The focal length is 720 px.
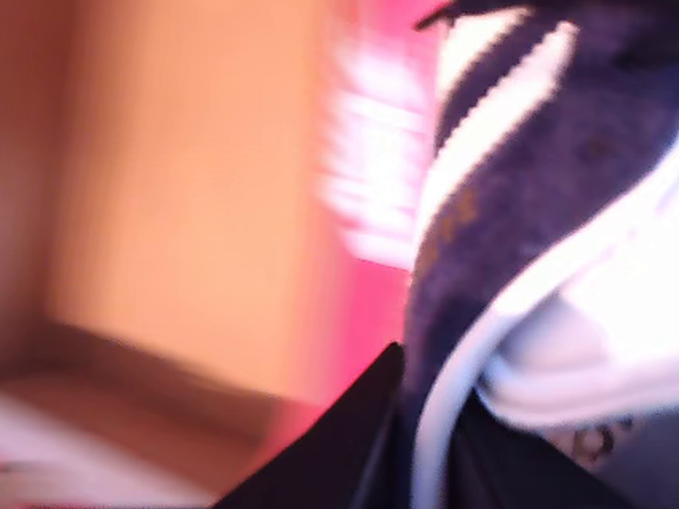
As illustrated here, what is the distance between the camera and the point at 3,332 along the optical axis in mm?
411

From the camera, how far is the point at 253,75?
34.7cm

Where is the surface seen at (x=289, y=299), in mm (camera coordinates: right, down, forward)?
(-23, 21, 342)

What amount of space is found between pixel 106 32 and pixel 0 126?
0.071 metres

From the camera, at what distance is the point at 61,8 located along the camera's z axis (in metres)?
0.385

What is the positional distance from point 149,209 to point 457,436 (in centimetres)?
30.7

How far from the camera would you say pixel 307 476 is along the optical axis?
88mm

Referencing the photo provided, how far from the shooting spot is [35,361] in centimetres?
41.9

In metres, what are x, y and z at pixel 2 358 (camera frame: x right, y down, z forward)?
(-0.179, 0.055, 0.413)

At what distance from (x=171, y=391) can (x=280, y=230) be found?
0.104 m

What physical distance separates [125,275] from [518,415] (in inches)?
13.07

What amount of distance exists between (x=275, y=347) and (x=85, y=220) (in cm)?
13.2

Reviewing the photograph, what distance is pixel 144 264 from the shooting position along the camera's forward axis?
383mm

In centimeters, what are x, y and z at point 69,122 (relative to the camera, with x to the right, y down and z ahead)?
(-14.3, -7.1, 39.9)

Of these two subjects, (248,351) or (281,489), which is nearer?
(281,489)

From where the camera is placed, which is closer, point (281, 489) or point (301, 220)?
point (281, 489)

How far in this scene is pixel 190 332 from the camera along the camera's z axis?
1.219ft

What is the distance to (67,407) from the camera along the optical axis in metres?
0.381

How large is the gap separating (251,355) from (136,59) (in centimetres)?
16.2

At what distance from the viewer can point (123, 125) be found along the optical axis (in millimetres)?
384

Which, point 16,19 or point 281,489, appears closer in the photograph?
point 281,489
